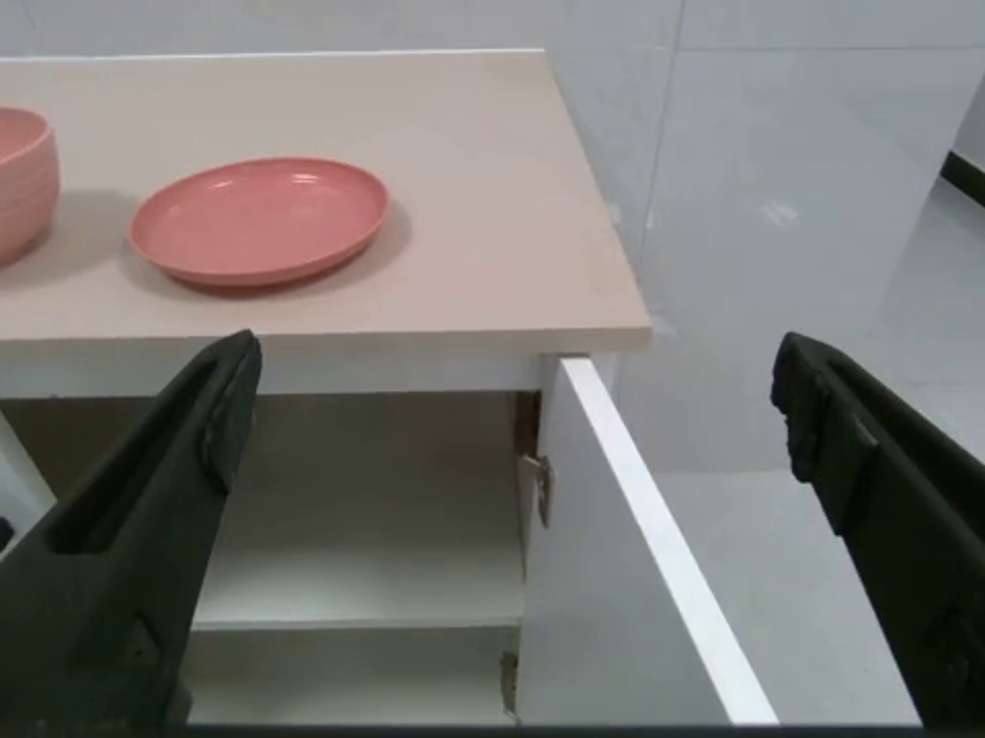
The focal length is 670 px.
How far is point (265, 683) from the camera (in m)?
0.856
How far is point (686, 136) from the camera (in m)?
0.906
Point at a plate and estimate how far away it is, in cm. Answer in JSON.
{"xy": [259, 218], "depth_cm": 47.5}
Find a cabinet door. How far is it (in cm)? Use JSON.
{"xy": [645, 564], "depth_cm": 28.9}
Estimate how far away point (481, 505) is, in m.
0.715
